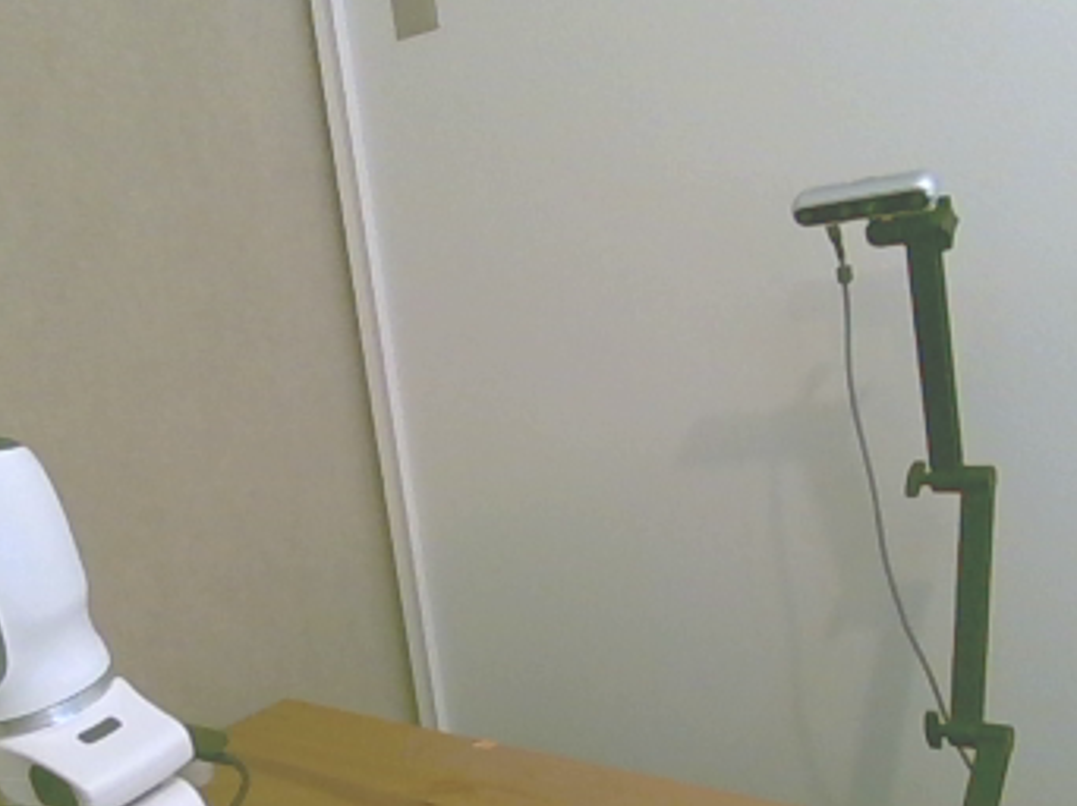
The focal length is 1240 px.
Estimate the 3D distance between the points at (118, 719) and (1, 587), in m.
0.088
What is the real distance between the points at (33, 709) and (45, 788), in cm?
3.8
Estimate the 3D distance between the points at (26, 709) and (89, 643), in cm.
4.5
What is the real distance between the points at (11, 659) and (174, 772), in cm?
9.6
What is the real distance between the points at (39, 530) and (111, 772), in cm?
12.0
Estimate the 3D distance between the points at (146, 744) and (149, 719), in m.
0.021
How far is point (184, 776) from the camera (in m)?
0.617
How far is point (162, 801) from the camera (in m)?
0.601
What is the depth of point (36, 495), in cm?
59.2
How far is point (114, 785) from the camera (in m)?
0.581
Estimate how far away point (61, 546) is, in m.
0.603
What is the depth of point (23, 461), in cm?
59.2
